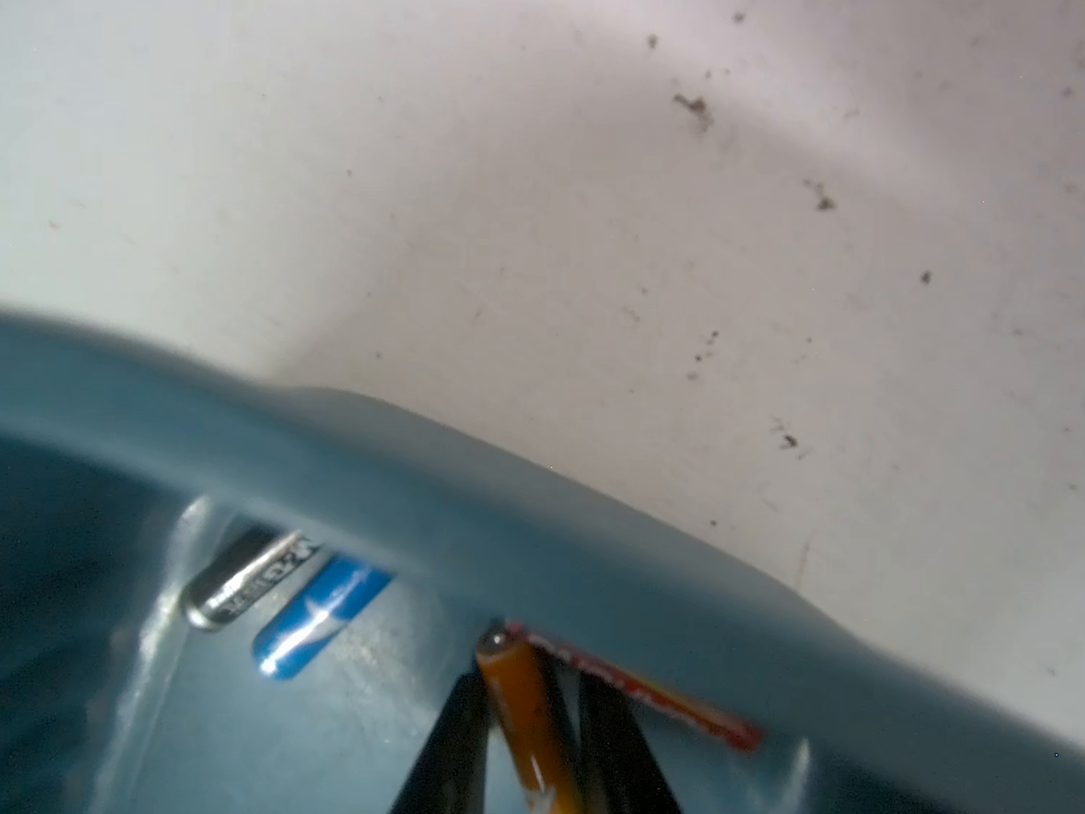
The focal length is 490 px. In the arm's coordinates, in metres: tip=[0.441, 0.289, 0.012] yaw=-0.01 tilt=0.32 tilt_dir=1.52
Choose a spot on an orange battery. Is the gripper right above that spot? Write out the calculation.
Orange battery: at (529, 746)
Going straight down, the gripper lands at: (526, 703)
Offset right in the picture ≈ 0.001 m
Offset up in the picture ≈ -0.001 m
Picture right, in the arm's axes = (cos(yaw), sin(yaw)) = (cos(-0.01), sin(-0.01)) = (1.000, -0.010)
Picture up, in the arm's axes = (-sin(yaw), cos(yaw)) = (0.010, 1.000)
Move = offset right × picture right + offset up × picture up = 0.001 × (1.000, -0.010) + (-0.001) × (0.010, 1.000) = (0.001, -0.001) m
Goal = tip + move = (0.441, 0.289) + (0.001, -0.001) = (0.442, 0.288) m
Length of the move = √(0.001² + (-0.001)²) = 0.001 m
Lined up (within 0.02 m)? 0.001 < 0.02, so yes
